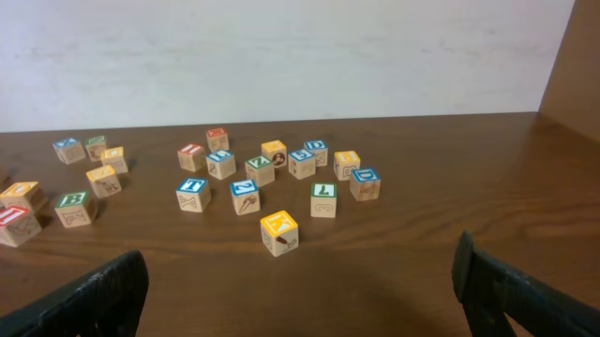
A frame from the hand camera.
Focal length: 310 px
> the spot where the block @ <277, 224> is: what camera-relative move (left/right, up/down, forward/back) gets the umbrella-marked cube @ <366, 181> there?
left: 10.5 cm, down: 4.1 cm and back: 6.8 cm
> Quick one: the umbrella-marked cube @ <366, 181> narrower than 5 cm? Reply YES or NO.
YES
